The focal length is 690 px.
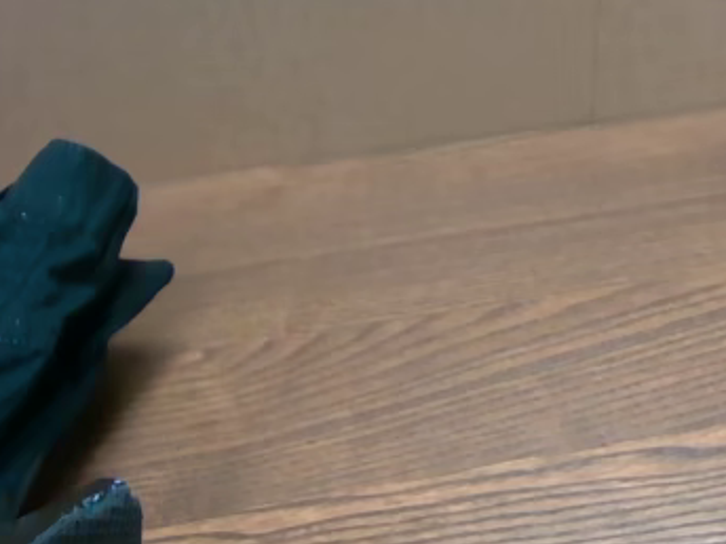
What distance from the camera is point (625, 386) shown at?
329mm

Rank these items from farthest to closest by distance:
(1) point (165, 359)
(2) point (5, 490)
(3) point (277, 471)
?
1. (1) point (165, 359)
2. (3) point (277, 471)
3. (2) point (5, 490)

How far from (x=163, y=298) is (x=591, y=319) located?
0.893 feet

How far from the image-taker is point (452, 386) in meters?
0.351

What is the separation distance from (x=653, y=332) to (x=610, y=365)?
38 mm

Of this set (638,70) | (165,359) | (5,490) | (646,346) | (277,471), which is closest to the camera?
(5,490)

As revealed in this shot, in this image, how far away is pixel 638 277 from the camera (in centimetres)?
40.3

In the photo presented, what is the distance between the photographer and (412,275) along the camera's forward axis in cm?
44.5

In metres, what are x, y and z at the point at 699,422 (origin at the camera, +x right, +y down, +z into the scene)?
(0.157, 0.071, 0.301)

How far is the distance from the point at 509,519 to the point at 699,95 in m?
0.487

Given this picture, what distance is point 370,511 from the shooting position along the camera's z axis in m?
0.296

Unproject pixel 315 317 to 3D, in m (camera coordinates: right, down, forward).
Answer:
(-0.027, 0.027, 0.424)

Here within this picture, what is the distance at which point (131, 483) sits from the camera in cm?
33.5

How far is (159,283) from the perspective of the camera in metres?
0.375

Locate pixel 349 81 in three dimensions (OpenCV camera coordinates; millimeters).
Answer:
(-10, -161, 587)

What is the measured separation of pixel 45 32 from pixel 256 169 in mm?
184

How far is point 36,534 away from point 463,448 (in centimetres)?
25.5

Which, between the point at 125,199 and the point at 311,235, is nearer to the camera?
the point at 125,199

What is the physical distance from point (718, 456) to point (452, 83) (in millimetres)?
400

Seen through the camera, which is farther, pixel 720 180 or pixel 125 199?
pixel 720 180

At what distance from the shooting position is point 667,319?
36.6cm

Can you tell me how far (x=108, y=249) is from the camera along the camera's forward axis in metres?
0.328

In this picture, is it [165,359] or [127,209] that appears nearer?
[127,209]
